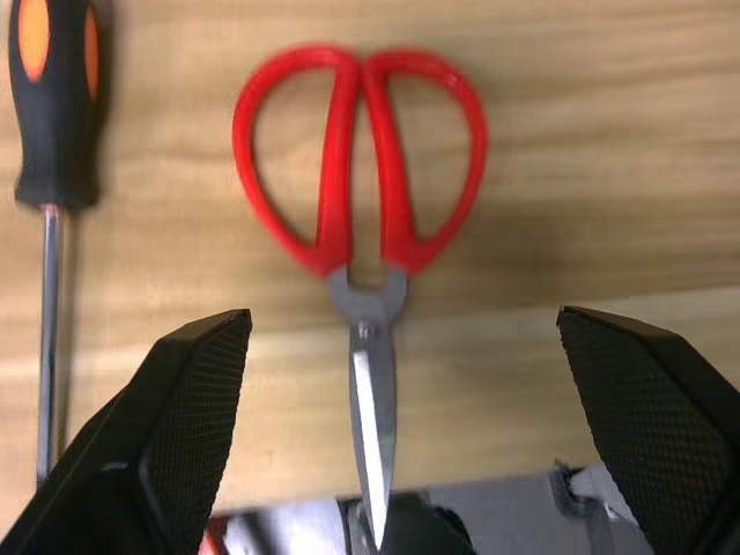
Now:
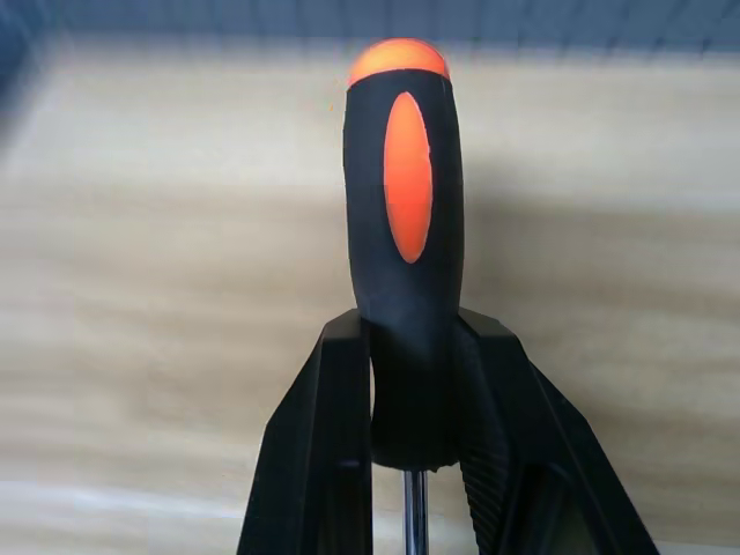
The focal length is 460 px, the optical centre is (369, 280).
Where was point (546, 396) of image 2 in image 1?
on the gripper
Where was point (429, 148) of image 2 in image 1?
moved
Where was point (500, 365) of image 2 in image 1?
on the gripper
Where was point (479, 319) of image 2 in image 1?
on the gripper
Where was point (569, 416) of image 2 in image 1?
on the gripper
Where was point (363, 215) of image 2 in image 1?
moved
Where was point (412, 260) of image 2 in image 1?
moved
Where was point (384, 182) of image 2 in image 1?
moved
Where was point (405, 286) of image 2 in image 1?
moved
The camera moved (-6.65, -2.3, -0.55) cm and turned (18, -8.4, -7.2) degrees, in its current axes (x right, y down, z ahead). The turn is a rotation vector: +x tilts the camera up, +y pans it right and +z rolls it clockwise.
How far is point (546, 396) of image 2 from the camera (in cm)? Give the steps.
In image 1: it moves with the camera, so can't triangulate
Depth ≈ 6.7 cm
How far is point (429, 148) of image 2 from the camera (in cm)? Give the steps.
In image 1: it moved, so can't triangulate
Depth ≈ 8.5 cm
